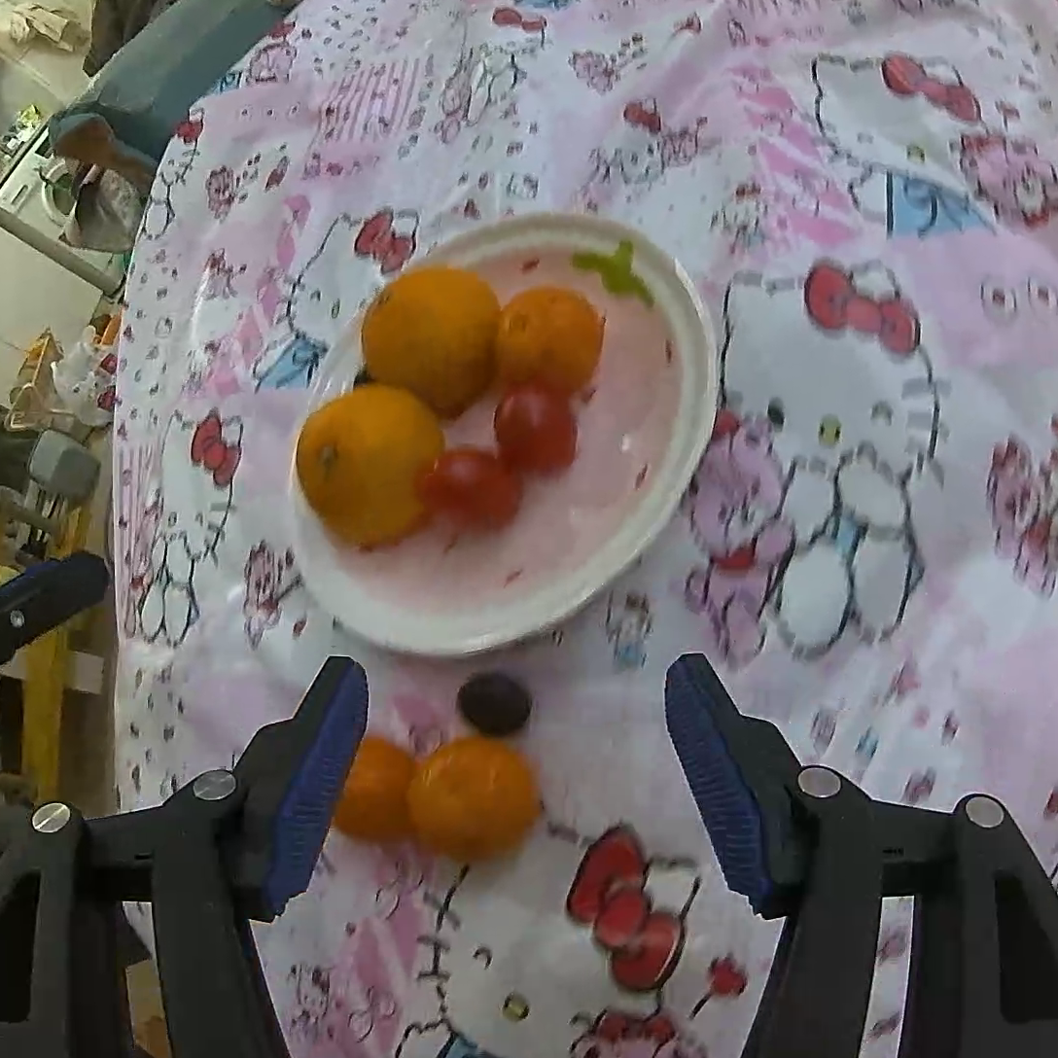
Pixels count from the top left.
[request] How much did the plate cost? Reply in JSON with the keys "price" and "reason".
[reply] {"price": null, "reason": "The photo can't show what the plate cost."}
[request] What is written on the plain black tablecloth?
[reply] The tablecloth isn't plain black; it is pink and white with cartoon cat characters printed on it.
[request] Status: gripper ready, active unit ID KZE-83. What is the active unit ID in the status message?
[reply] The active unit ID is KZE-83.
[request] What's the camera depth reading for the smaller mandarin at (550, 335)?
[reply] Around 216 mm.
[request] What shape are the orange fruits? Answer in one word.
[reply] Round
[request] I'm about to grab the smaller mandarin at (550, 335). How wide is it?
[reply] It measures about 40 mm.
